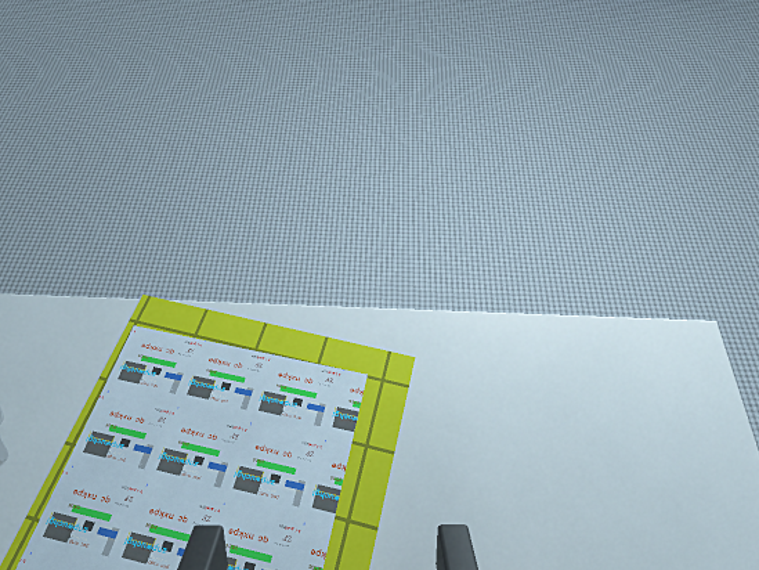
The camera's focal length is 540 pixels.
### What is the current distance between the fingertips and the sheet of paper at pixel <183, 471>?
~290 millimetres.

### In this picture, the spot at pixel <447, 393> is left of the gripper or right?
Right.

### Check which is nearer my gripper tips — the spot at pixel <725, 389> or the spot at pixel <563, 497>.
The spot at pixel <563, 497>.

### After going 200 millimetres forward, am I still short of the spot at pixel <447, 393>?
Yes.

